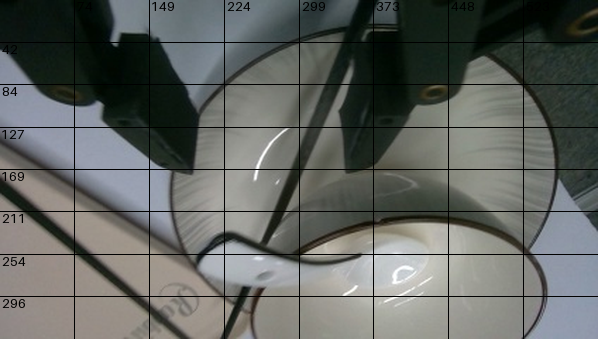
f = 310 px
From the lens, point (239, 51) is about 0.141 meters away.
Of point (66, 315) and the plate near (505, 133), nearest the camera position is the plate near (505, 133).
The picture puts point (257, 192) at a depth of 0.173 meters.
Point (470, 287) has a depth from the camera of 0.149 meters.
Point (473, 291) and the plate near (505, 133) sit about 0.078 meters from each other.
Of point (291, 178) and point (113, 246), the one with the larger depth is point (113, 246).
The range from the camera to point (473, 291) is 0.148 meters.
